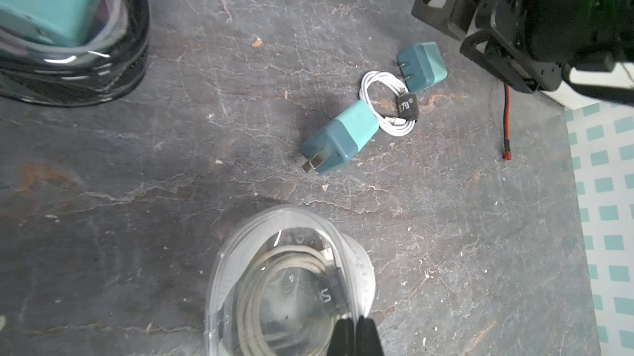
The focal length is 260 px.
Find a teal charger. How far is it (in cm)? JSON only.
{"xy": [334, 145], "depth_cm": 17.0}
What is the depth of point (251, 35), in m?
0.190
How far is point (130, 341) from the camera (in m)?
0.128
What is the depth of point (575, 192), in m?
0.586
